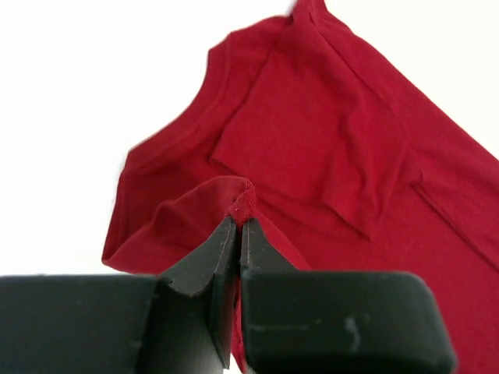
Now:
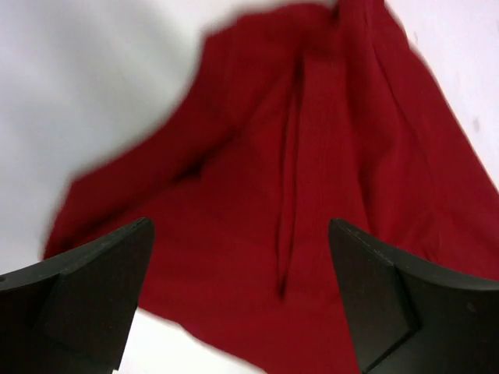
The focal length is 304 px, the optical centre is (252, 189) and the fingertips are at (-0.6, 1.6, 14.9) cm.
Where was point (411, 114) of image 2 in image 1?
[368, 79]
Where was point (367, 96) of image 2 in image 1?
[328, 69]
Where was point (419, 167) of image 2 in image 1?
[388, 118]
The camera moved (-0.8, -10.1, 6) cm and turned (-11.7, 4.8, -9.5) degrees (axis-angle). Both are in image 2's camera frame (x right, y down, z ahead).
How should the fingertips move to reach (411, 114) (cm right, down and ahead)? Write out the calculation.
In image 1: (368, 79)
Lens distortion: small
Corrected for the turn = (368, 79) rotated by (11.7, -4.8, 9.5) degrees = (372, 28)
Disparity in y = 28 - 114 = -86 px
Pixels from centre = 28 - 189 = -161 px
Depth = (focal length * move down - pixels from centre * move ahead) / disparity = (304 * (-10.1) - (-161) * 6) / (-86) = (-3070.4 - (-966)) / (-86) = -2104.4 / (-86) = 24.5 cm
Right of the camera ≈ 13.0 cm
Down from the camera ≈ -6.1 cm
Offset = (right, down, depth) - fingertips = (13.0, -6.1, 24.5) - (-0.6, 1.6, 14.9) = (13.6, -7.7, 9.6) cm
Is that point where the fingertips would close? no
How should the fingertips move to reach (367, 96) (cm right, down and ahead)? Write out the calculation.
In image 1: (328, 69)
Lens distortion: small
Corrected for the turn = (328, 69) rotated by (11.7, -4.8, 9.5) degrees = (334, 8)
Disparity in y = 8 - 96 = -88 px
Pixels from centre = 8 - 189 = -181 px
Depth = (focal length * move down - pixels from centre * move ahead) / disparity = (304 * (-10.1) - (-181) * 6) / (-88) = (-3070.4 - (-1086)) / (-88) = -1984.4 / (-88) = 22.6 cm
Right of the camera = (x - centre x) * depth / focal length = (367 - 252) * 22.6 / 304 = 8.5 cm
Down from the camera = (y - centre y) * depth / focal length = (96 - 189) * 22.6 / 304 = -6.9 cm
Offset = (right, down, depth) - fingertips = (8.5, -6.9, 22.6) - (-0.6, 1.6, 14.9) = (9.1, -8.5, 7.7) cm
Is that point where the fingertips would close? no
